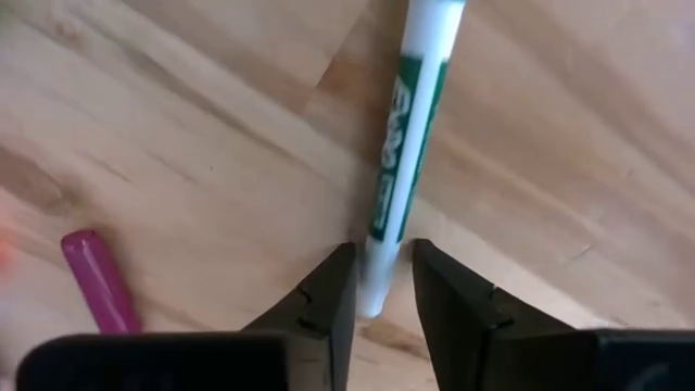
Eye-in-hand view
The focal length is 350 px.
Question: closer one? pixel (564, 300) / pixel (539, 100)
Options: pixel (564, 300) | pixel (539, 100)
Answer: pixel (539, 100)

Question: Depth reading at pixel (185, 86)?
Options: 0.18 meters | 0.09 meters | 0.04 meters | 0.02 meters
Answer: 0.09 meters

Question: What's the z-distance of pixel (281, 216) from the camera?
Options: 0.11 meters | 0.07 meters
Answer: 0.11 meters

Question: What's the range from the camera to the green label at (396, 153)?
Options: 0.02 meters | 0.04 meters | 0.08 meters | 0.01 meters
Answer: 0.08 meters

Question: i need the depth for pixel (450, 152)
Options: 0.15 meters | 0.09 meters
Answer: 0.09 meters

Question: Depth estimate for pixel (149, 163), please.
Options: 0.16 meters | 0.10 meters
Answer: 0.10 meters

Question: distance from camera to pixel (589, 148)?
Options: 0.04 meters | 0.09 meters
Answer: 0.09 meters

